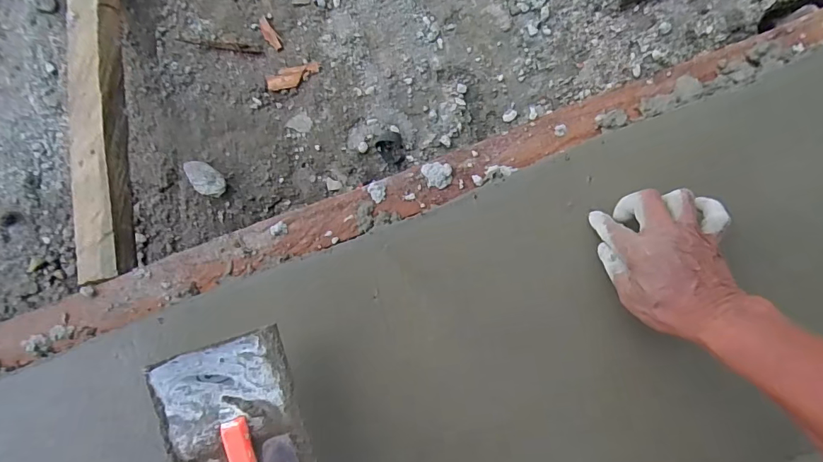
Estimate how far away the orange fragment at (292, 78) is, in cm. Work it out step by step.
Edge pixels: (266, 83), (319, 71)
Actual size ≈ 9.0 cm
Size in pixels = √((319 − 266)² + (83 − 71)²) = 54 px
Focal length ≈ 450 px
Distance from the camera = focal length × actual size / size in pixels = 450 × 9.0 / 54 = 75.0 cm
